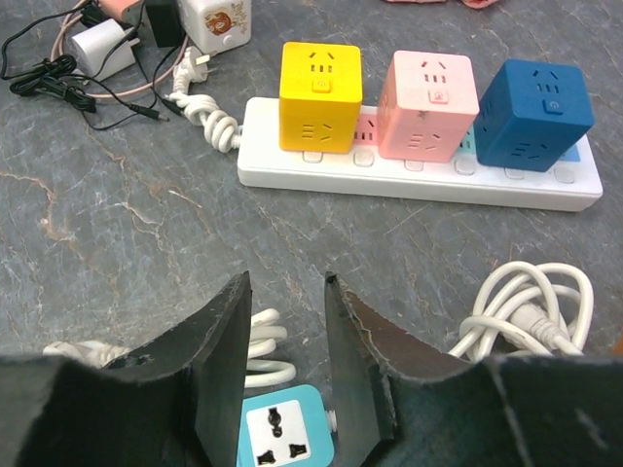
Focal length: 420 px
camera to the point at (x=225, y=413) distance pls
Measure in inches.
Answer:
Around 3.6 inches
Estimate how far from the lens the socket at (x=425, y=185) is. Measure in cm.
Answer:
Around 34.5 centimeters
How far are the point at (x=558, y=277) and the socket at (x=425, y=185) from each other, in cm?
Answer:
Around 13.0 centimeters
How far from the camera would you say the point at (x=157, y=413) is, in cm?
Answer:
Around 4.9 centimeters
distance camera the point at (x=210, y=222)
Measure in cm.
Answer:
Around 34.6 centimeters
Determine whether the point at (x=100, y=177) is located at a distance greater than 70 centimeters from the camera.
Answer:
Nope
